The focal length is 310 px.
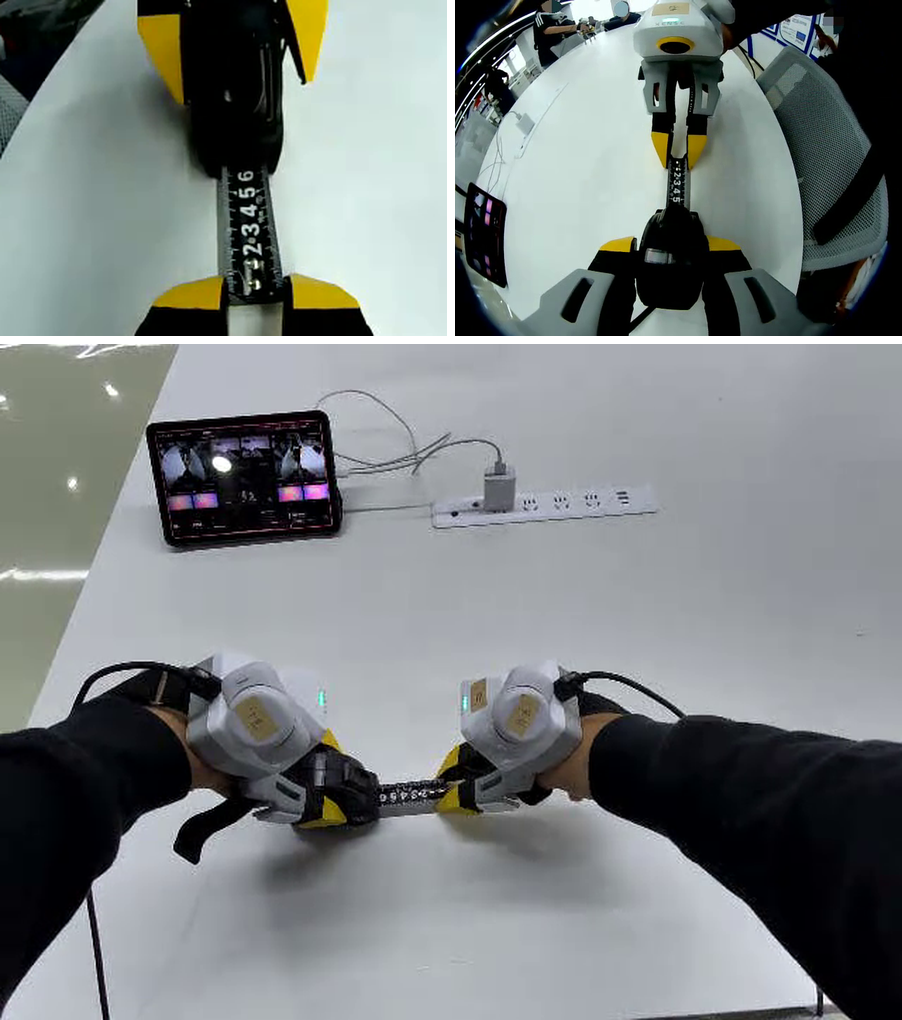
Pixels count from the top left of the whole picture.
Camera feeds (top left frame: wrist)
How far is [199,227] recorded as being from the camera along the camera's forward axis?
0.156 meters

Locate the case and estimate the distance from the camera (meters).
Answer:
(235,83), 0.134 meters

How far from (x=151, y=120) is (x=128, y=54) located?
0.345 feet

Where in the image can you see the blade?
(249,227)

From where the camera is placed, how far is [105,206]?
171 millimetres

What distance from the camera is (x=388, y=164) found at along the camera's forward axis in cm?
15.6

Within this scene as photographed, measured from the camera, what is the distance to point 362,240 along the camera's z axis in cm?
13.4

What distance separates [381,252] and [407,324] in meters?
0.039

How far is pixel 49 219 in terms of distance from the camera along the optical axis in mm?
168

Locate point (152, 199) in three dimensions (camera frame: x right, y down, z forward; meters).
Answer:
(-0.040, 0.018, 0.170)

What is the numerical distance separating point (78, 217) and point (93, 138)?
64mm

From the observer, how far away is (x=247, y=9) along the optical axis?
0.130 metres

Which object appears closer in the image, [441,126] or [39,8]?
[441,126]

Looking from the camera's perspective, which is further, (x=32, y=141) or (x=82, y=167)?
(x=32, y=141)

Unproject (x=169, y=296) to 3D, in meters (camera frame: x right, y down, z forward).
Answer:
(-0.018, 0.042, 0.093)

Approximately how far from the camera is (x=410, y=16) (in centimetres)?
25.1

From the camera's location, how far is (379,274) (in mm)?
123

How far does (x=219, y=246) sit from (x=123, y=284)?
52 millimetres
